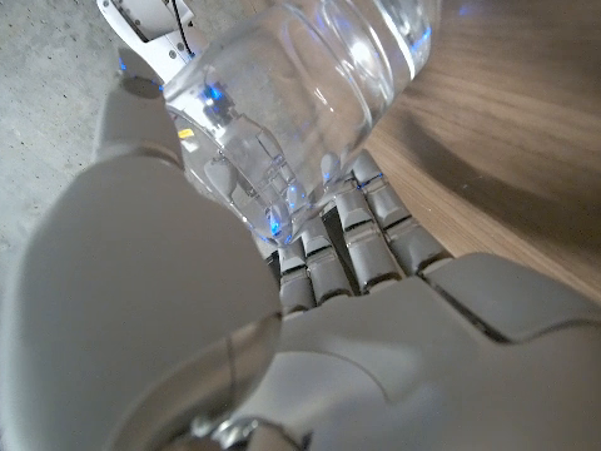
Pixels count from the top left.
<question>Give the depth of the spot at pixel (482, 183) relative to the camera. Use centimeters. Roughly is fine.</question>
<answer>15 centimeters</answer>
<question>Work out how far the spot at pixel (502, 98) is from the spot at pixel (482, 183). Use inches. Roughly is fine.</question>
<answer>2 inches</answer>
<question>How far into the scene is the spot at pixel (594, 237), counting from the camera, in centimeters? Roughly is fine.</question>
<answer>10 centimeters</answer>
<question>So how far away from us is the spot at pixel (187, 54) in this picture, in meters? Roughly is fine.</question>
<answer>0.33 meters</answer>
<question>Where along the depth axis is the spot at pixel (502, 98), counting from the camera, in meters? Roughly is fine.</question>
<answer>0.11 meters</answer>
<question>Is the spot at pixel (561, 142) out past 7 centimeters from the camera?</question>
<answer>yep</answer>
